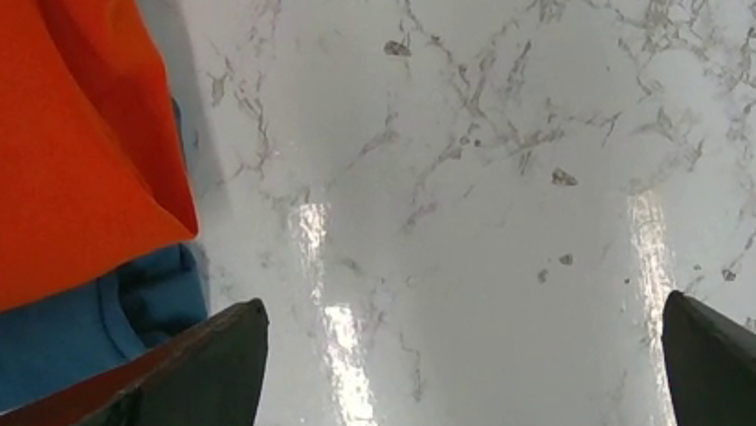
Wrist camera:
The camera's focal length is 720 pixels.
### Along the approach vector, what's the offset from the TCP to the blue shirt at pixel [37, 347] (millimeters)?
The approach depth from the fingertips to the blue shirt at pixel [37, 347] is about 45 mm.

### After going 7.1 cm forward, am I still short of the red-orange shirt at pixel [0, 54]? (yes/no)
yes

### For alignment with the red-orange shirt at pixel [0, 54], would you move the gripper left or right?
To line up with the red-orange shirt at pixel [0, 54], the gripper must shift left.

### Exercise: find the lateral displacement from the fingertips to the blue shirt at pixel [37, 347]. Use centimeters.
Centering the tool tip on the blue shirt at pixel [37, 347] calls for a sideways translation of 15.0 cm left.

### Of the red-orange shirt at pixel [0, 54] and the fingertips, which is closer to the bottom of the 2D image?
The fingertips are nearer the bottom of the 2D image than the red-orange shirt at pixel [0, 54].

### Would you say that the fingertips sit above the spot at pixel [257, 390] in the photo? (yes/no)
Yes.

